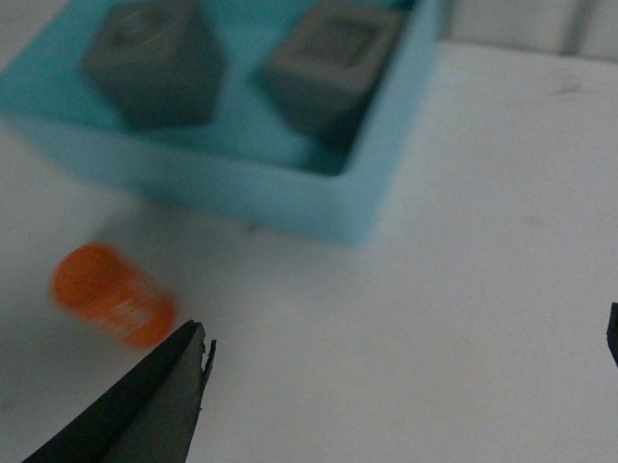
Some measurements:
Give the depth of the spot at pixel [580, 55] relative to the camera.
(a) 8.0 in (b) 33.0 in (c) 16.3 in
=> (c)
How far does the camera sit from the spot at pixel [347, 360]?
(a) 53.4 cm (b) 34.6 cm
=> (b)
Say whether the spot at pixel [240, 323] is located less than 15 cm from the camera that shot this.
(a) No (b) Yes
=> (a)
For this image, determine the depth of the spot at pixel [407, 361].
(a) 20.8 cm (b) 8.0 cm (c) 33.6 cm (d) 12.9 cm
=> (c)
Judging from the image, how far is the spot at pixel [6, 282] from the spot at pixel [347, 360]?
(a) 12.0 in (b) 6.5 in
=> (a)
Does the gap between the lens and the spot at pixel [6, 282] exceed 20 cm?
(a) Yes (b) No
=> (a)
